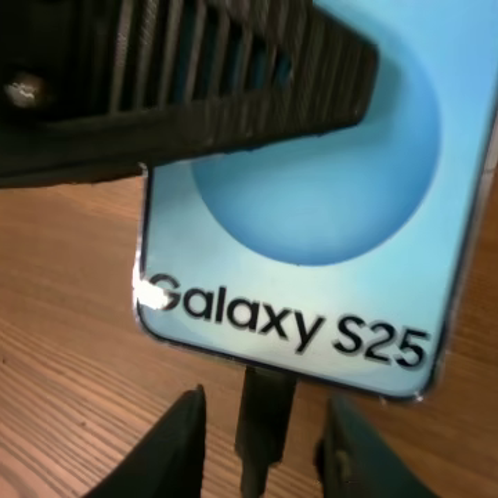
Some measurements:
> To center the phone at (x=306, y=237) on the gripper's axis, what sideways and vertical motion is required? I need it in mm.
right by 9 millimeters; up by 34 millimeters
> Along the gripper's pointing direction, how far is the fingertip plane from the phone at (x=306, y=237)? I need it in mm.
15 millimeters
